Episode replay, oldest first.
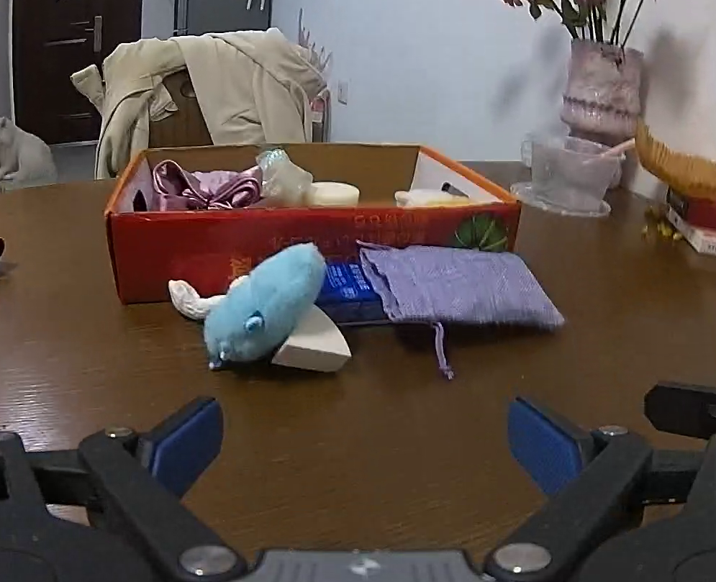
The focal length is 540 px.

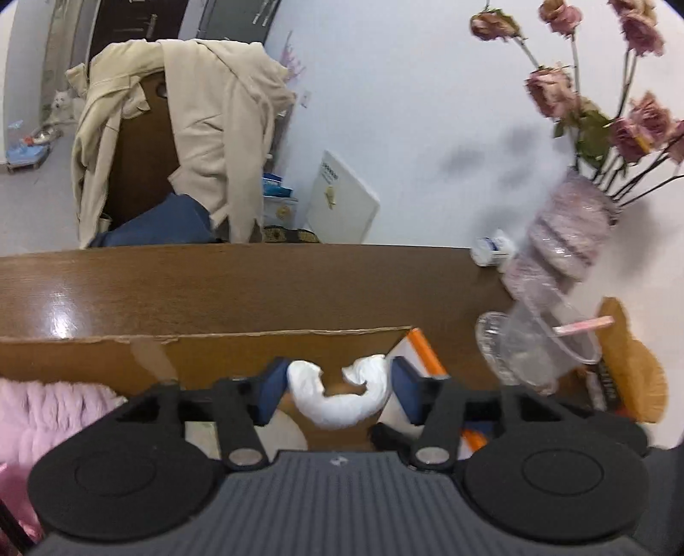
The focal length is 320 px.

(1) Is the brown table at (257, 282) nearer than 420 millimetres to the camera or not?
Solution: yep
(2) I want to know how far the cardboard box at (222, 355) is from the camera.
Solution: 171 millimetres
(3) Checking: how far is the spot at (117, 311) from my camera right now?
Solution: 222 millimetres
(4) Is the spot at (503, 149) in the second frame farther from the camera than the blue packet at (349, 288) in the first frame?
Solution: yep
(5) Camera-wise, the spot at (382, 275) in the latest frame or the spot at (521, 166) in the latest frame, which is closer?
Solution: the spot at (382, 275) in the latest frame
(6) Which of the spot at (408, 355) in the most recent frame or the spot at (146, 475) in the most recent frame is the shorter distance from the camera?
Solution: the spot at (146, 475) in the most recent frame
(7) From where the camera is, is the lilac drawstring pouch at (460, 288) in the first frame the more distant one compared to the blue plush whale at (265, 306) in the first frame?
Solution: yep
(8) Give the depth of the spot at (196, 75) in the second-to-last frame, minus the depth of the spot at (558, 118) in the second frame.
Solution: 824 millimetres
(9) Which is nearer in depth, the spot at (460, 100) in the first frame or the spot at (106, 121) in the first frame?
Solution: the spot at (106, 121) in the first frame
